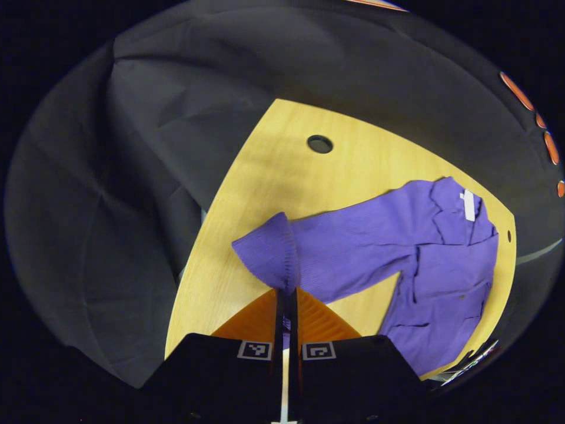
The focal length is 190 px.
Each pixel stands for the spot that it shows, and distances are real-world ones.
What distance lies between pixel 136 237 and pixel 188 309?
498 millimetres

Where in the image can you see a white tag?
(469, 205)

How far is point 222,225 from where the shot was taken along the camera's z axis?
28.7 cm

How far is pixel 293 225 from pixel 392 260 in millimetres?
192

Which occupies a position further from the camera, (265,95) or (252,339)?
(265,95)

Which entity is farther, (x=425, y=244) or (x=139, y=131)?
(x=139, y=131)

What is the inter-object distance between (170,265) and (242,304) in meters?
0.749

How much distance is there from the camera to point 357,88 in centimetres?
28.5

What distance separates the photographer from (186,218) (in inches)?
32.00

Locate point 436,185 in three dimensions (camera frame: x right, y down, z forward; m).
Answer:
(0.373, -0.078, 0.338)

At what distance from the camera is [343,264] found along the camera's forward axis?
27.6cm

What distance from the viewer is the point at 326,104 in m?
0.372

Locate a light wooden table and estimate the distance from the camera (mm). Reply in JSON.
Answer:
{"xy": [273, 176], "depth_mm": 325}

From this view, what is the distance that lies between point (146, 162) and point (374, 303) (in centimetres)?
76.6

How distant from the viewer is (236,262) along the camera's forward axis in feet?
0.872

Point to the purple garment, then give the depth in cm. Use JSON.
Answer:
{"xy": [438, 277], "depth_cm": 25.5}

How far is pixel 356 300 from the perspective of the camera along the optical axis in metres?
0.257

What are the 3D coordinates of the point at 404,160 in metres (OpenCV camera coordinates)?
(0.290, -0.142, 0.365)

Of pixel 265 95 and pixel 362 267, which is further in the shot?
pixel 265 95

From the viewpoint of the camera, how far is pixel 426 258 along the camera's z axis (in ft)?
0.894
